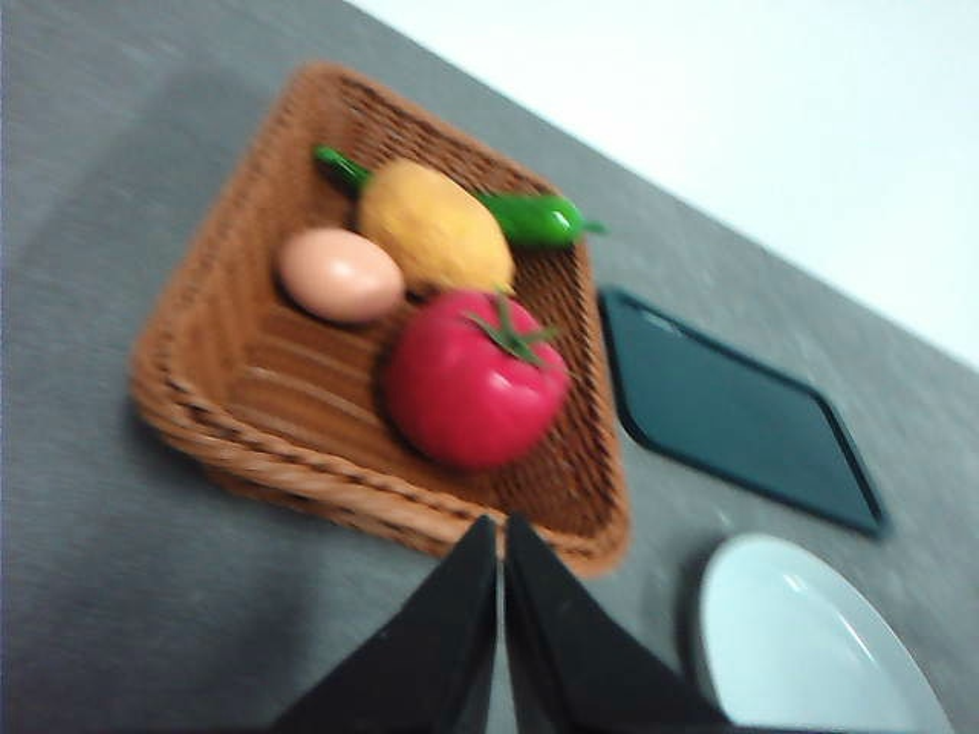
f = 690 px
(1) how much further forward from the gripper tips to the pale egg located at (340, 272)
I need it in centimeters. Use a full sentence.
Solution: The forward distance from the fingertips along the gripper's axis to the pale egg located at (340, 272) is 20.9 cm.
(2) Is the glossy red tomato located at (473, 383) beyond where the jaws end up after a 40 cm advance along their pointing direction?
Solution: no
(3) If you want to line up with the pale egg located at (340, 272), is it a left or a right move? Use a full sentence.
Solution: The lateral correction needed for the pale egg located at (340, 272) is to the left.
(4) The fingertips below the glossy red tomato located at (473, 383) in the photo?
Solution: Yes.
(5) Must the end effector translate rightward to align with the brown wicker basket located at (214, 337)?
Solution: no
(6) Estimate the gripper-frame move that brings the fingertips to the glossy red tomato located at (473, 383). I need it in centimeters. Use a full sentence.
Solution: Move the gripper 1.2 cm left, 3.2 cm down and 15.2 cm forward.
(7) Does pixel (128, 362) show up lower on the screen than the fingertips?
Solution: No.
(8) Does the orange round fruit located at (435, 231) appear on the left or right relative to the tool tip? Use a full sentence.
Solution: Aligning the TCP with the orange round fruit located at (435, 231) requires a shift to the left.
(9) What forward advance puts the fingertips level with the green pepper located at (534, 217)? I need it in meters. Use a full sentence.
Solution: Along the gripper's pointing direction, the green pepper located at (534, 217) lies ahead of the fingertips by 0.317 m.
